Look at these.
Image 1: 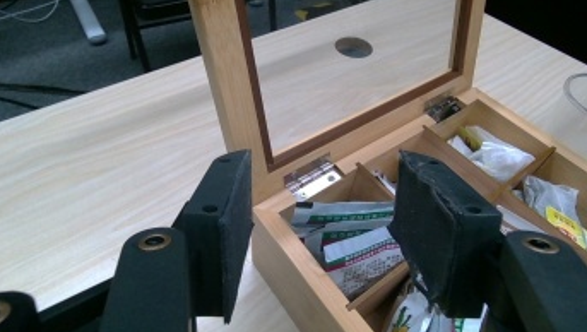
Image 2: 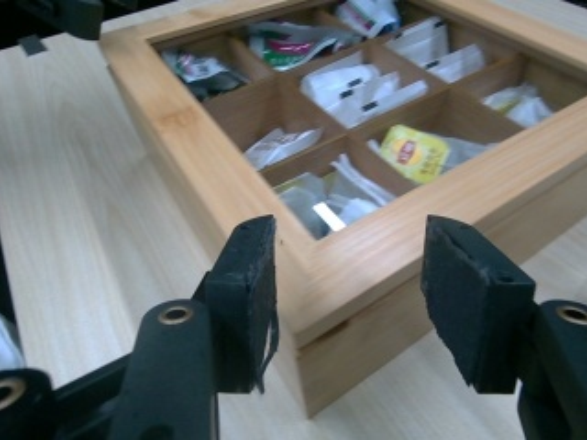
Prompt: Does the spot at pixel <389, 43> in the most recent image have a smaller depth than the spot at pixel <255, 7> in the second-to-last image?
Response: no

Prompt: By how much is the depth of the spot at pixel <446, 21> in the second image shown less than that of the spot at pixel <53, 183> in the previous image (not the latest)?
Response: 4.4 cm

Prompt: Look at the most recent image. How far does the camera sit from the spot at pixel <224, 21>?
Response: 26.5 cm

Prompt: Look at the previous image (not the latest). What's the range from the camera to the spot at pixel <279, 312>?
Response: 26.0 cm

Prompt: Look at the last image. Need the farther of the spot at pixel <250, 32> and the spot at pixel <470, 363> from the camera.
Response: the spot at pixel <250, 32>

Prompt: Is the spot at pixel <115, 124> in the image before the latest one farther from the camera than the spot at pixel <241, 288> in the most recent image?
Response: yes

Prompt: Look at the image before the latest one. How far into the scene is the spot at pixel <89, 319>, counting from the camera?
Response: 6.5 cm

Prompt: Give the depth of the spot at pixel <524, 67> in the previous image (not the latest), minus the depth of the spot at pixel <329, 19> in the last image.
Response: 19.5 cm

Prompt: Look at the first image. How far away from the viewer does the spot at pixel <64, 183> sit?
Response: 31.7 cm

